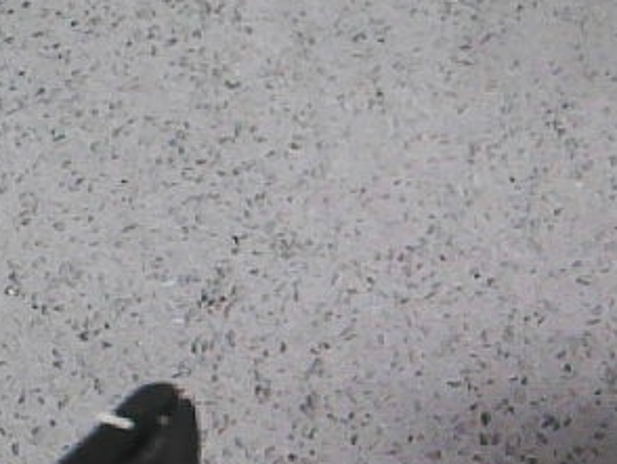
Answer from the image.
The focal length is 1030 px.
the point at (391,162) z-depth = 27.0 centimetres
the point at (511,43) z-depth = 28.1 centimetres
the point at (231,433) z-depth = 24.7 centimetres
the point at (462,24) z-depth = 28.4 centimetres
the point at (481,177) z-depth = 26.6 centimetres
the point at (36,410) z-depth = 25.3 centimetres
